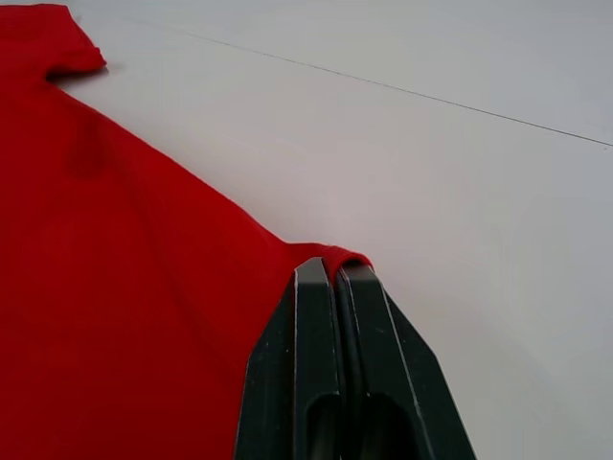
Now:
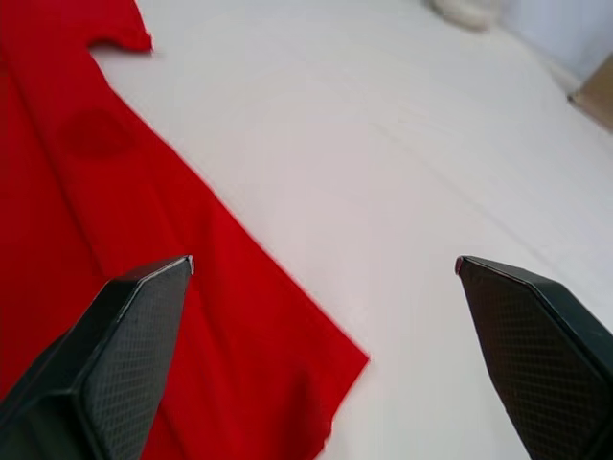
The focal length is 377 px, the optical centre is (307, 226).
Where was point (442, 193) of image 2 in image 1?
[417, 124]
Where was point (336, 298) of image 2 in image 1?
hidden
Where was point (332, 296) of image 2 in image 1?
hidden
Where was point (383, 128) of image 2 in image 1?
[324, 81]
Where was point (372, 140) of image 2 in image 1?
[312, 100]
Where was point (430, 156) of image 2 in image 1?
[390, 87]
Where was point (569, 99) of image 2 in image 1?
out of view
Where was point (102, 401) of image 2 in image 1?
on the gripper
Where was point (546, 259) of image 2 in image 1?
[588, 148]
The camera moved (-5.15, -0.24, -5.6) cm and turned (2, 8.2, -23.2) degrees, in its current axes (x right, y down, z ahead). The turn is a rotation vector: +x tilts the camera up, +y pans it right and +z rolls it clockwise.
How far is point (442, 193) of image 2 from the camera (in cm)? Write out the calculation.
Same point in image 1: (417, 124)
Lens distortion: small
Without the rotation = (417, 124) rotated by (-2, -8.2, 23.2) degrees = (388, 180)
Parallax in x = 388 - 442 = -54 px
Pixels from centre = 388 - 307 = 81 px
Depth = (focal length * move right - pixels from centre * move ahead) / parallax = (377 * (-5.15) - 81 * (-5.6)) / (-54) = (-1941.55 - (-453.6)) / (-54) = -1487.95 / (-54) = 27.6 cm
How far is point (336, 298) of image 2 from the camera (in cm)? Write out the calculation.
Same point in image 1: hidden, so can't triangulate
Depth by eye: about 19.5 cm
